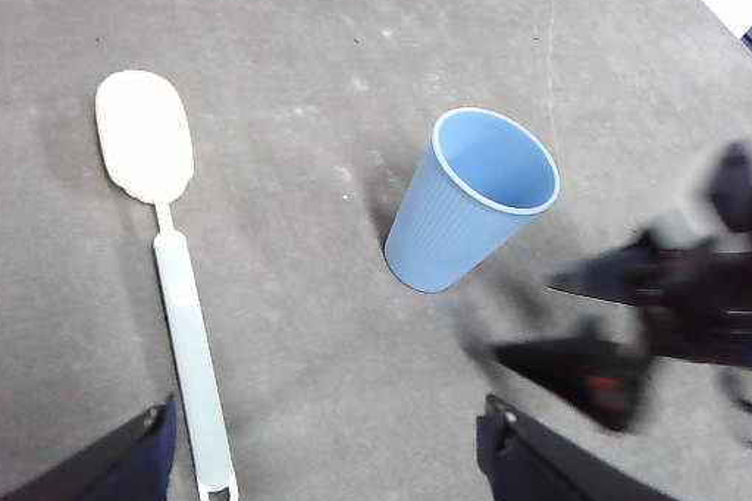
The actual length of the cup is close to 12.1 cm.
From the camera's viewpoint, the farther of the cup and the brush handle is the cup.
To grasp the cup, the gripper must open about 7.4 cm.
